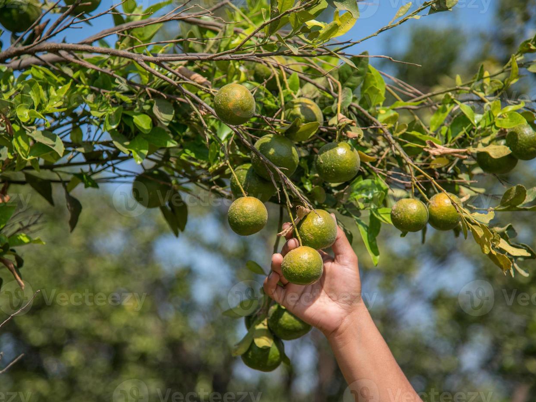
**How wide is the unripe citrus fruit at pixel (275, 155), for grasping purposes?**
roughly 5.3 cm

